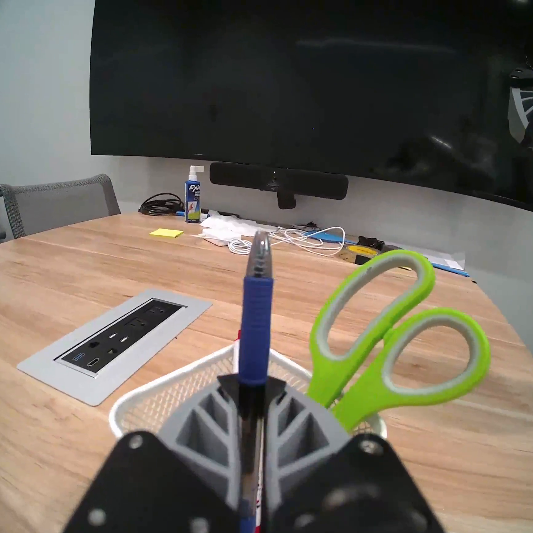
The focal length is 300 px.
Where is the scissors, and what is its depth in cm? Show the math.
Pixel: (374, 392)
Edges: (337, 288), (428, 405)
Span in the image = √((428 - 337)² + (405 - 288)²) = 148 px
True span ≈ 6.8 cm
Depth = focal length · true span / span in the image = 300 · 6.8 / 148 = 13.8 cm
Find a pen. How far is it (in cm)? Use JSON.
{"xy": [257, 291], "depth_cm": 10.2}
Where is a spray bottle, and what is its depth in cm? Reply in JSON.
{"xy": [191, 187], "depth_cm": 98.6}
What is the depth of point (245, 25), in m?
0.804
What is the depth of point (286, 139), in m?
0.911
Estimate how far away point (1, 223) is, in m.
1.705
